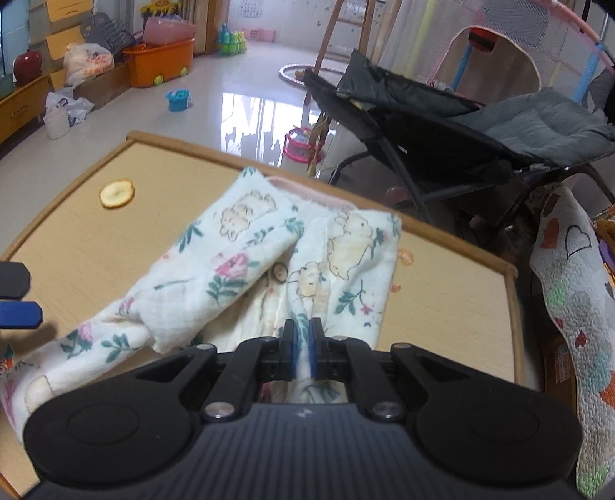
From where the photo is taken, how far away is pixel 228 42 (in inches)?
85.30

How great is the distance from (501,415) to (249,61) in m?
2.818

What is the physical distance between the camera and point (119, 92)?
1382 millimetres

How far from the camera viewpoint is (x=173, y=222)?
0.223 metres

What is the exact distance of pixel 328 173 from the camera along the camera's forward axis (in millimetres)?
1100

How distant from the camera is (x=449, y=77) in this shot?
177.3 centimetres

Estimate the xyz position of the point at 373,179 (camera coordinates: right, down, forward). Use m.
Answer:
(0.291, -0.321, 1.123)

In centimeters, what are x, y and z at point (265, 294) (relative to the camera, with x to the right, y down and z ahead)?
(-2.4, 2.4, 18.3)

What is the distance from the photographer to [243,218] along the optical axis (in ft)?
0.685

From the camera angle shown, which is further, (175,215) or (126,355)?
(175,215)

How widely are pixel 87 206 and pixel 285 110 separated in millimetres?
1507

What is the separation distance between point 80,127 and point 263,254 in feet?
5.550

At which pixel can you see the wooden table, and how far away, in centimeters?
(454,292), 23.1 centimeters

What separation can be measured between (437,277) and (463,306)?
3.6cm

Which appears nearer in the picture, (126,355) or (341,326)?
(126,355)

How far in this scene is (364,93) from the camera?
80.6 cm

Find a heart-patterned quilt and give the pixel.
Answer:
(575, 292)

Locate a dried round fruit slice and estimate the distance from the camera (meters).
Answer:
(117, 193), 0.229 meters

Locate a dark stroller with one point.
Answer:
(480,127)

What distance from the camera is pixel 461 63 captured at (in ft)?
5.287

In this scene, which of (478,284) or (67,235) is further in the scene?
(478,284)
